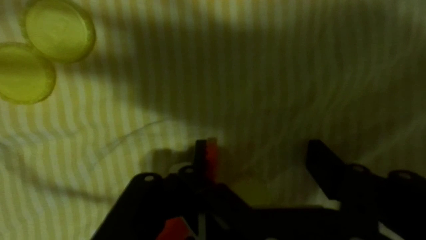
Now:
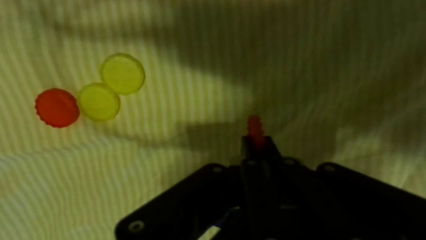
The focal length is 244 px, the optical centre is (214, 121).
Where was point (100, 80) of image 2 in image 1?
[22, 38]
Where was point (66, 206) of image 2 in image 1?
out of view
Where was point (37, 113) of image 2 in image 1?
out of view
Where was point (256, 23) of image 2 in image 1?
out of view
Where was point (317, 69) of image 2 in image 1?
[343, 34]
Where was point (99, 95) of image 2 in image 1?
[19, 61]
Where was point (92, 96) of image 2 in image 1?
[8, 63]
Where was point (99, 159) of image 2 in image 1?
[22, 167]
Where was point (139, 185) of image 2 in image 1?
[85, 206]
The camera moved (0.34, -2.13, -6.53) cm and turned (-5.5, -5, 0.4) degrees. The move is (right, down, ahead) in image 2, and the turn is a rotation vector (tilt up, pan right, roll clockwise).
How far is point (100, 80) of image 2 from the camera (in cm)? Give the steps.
In image 1: (22, 38)
Lens distortion: small
Corrected for the turn = (22, 38) rotated by (5.5, 5, -0.4) degrees = (48, 18)
Disparity in y = 18 − 80 = -62 px
Pixels from centre = 18 − 121 = -103 px
Depth = (focal length × move down − pixels from centre × move ahead) / disparity = (244 × (-2.13) − (-103) × (-6.53)) / (-62) = (-519.72 − 672.59) / (-62) = -1192.31 / (-62) = 19.2 cm
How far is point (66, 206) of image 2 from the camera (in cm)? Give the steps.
In image 1: out of view, so can't triangulate
Depth by eye ≈ 23.9 cm
